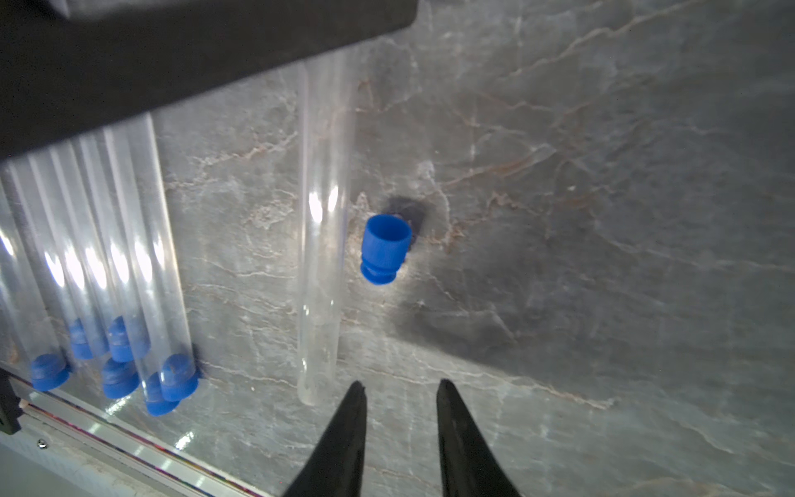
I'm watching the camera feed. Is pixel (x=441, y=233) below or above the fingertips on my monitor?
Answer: above
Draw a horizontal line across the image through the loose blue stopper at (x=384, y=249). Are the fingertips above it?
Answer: no
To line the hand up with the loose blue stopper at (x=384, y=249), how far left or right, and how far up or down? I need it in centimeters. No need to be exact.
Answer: 1 to the left; 5 up
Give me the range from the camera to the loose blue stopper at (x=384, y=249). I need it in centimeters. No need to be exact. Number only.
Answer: 9
